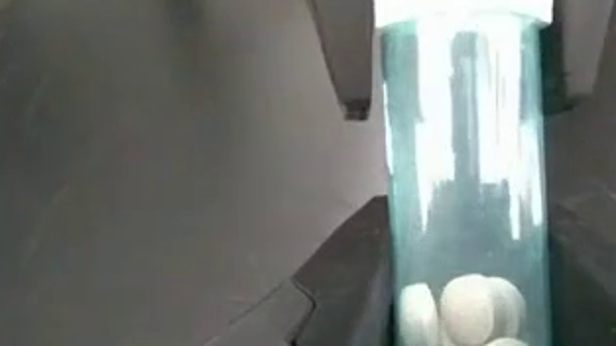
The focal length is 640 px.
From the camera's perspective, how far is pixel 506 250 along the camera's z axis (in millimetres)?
85

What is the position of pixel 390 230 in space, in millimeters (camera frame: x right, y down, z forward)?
(12, 8, 91)

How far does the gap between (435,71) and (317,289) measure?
0.033 m

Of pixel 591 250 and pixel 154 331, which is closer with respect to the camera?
pixel 591 250

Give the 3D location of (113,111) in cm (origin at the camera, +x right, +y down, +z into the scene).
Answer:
(-10.4, -3.5, 36.9)

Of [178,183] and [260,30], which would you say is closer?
[178,183]

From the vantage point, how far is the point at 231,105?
0.364 metres

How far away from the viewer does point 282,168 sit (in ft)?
1.085

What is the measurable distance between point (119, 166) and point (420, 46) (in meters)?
0.279

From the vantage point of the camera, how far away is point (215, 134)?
35.0 cm

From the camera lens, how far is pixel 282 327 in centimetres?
6.6

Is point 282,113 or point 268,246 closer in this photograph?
point 268,246

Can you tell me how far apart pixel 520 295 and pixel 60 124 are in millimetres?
326

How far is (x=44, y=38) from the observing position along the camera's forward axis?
16.39 inches

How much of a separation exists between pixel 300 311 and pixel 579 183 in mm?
272

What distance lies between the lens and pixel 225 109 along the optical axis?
36.2cm

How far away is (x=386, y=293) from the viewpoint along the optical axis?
8.5 cm

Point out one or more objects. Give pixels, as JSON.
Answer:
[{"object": "clear blue-tinted medicine bottle", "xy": [467, 213]}]
